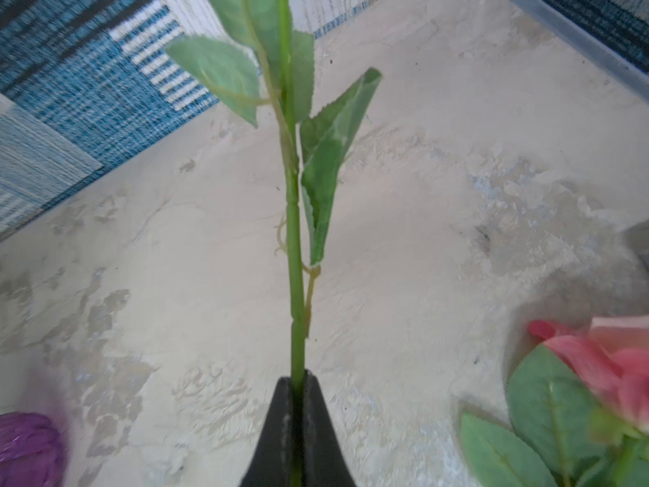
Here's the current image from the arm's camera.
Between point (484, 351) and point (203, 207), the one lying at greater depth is point (203, 207).
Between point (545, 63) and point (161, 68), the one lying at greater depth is point (161, 68).
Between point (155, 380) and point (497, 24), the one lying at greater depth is point (497, 24).
